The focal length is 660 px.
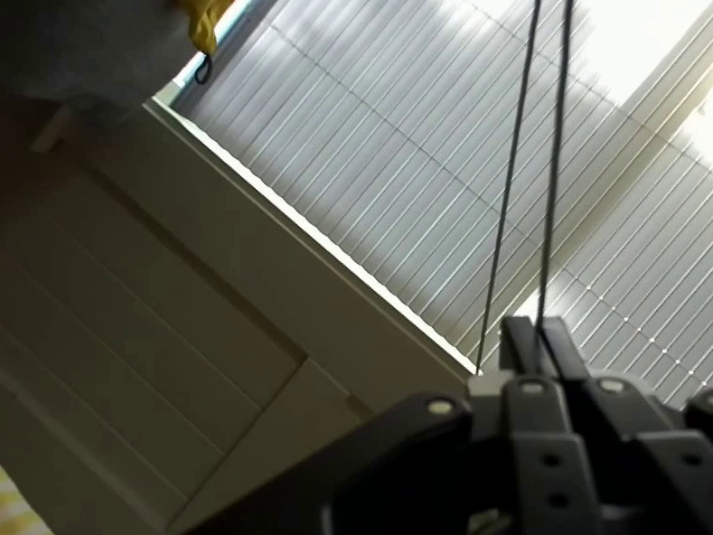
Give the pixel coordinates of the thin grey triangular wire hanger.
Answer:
(557, 139)

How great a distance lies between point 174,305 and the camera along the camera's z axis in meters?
0.939

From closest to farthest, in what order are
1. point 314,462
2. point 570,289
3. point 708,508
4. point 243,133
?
point 708,508 < point 314,462 < point 570,289 < point 243,133

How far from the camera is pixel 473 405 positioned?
0.426ft

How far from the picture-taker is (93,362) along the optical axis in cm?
96.0

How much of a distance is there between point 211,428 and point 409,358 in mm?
290

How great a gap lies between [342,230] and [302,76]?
8.72 inches

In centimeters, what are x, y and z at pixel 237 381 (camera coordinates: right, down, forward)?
(-16.1, 15.6, 91.9)

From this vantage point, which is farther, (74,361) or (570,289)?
(74,361)

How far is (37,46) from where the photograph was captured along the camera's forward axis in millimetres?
709

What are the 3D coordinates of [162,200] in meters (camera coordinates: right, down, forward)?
(-0.265, -0.092, 0.943)

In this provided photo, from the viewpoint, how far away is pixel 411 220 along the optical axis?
0.896 metres

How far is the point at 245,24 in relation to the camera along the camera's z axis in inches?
36.83

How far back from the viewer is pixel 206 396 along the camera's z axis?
927 mm

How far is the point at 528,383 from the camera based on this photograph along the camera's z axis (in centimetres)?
12.7

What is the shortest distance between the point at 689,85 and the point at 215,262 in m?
0.669

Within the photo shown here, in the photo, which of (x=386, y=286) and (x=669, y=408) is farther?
(x=386, y=286)

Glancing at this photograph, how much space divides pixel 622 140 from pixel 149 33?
58.9 centimetres
